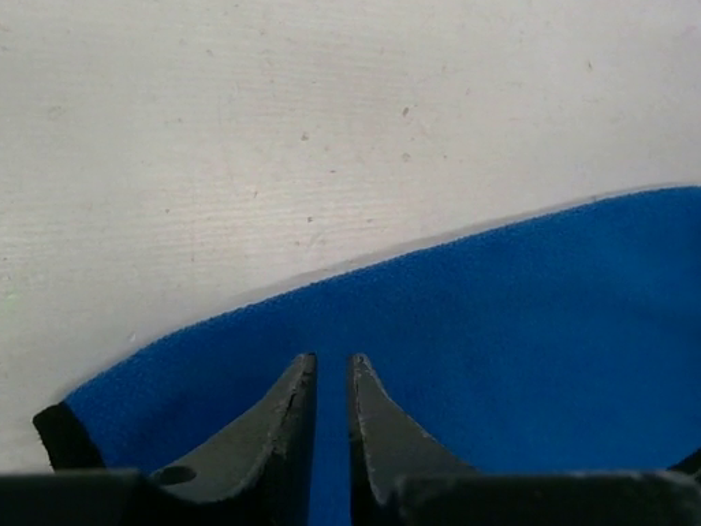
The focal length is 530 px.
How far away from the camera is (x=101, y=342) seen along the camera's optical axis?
0.569 ft

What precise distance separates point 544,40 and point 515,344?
0.139 metres

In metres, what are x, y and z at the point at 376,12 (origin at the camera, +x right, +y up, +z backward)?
(0.010, 0.100, -0.214)

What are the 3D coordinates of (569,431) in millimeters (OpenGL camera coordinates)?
(94, -72, -225)

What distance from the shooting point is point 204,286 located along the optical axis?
0.185 m

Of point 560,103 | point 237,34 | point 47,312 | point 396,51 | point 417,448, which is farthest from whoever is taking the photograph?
point 560,103

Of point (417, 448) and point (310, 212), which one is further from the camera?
point (310, 212)

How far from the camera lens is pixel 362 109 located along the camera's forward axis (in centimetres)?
20.9

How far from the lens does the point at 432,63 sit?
0.724ft

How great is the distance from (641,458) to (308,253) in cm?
17.9

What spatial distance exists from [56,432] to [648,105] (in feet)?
0.943

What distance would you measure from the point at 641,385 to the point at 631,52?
16.1cm

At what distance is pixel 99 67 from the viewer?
17.9 cm

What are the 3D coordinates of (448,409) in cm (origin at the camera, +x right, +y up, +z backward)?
(3.9, -5.7, -20.7)

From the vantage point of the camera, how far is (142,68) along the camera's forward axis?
183 millimetres

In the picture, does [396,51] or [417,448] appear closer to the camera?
[417,448]

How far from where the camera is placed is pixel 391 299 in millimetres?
199

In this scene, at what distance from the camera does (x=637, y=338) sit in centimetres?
24.1

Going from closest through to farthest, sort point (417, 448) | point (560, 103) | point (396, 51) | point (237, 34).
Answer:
1. point (417, 448)
2. point (237, 34)
3. point (396, 51)
4. point (560, 103)

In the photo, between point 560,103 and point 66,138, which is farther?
point 560,103

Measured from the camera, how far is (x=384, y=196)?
0.210 metres

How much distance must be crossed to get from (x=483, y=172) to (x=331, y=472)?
134mm

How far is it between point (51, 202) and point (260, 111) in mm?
76
